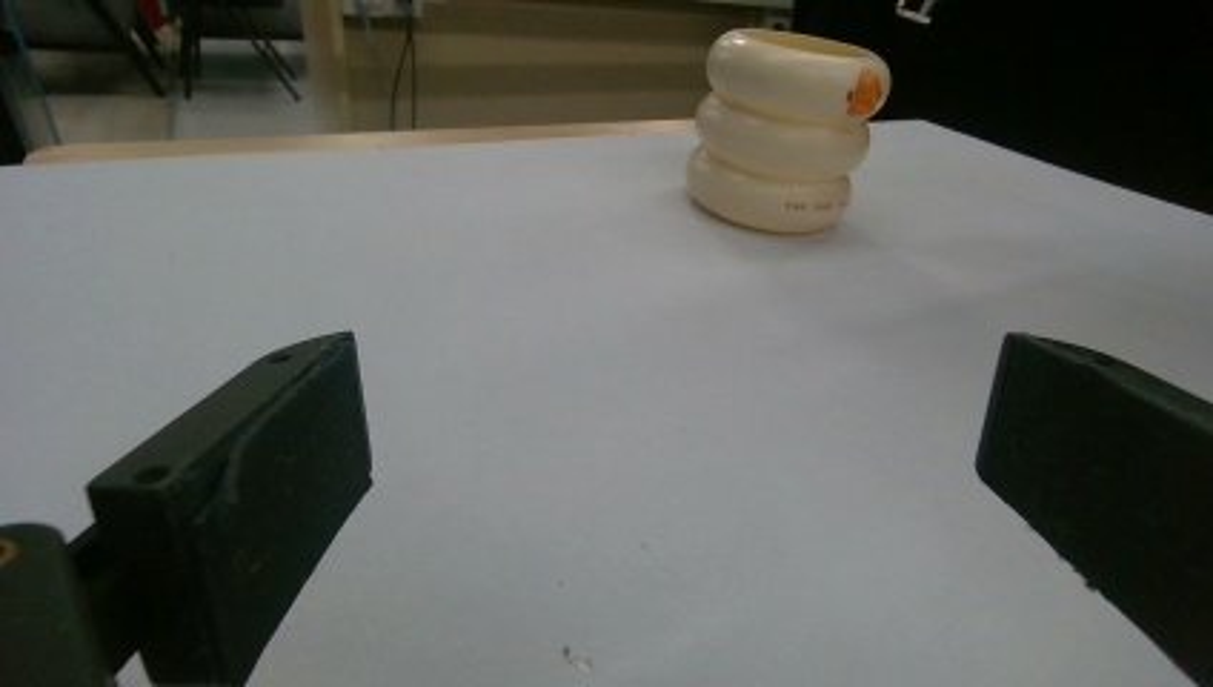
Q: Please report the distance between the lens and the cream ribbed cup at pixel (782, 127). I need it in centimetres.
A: 33.7
